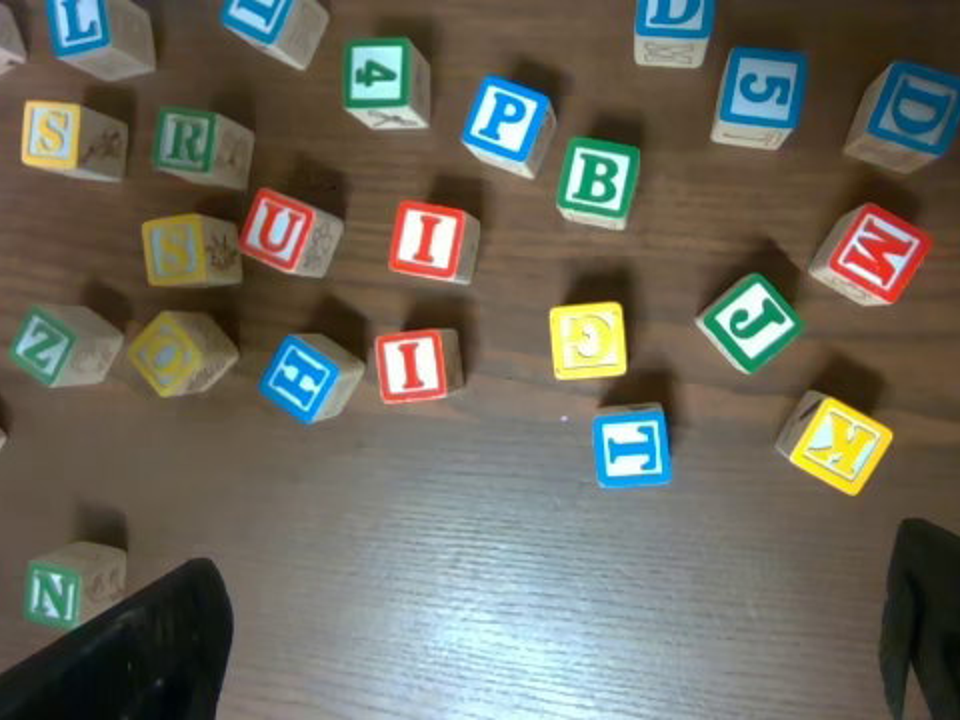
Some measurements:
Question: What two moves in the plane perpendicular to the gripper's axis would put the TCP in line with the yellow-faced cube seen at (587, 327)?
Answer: right 0.019m / down 0.030m

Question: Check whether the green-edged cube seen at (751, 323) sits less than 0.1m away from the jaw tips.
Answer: no

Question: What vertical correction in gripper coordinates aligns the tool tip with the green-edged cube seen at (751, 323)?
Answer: down 0.024m

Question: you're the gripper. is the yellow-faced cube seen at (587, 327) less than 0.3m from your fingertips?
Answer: yes

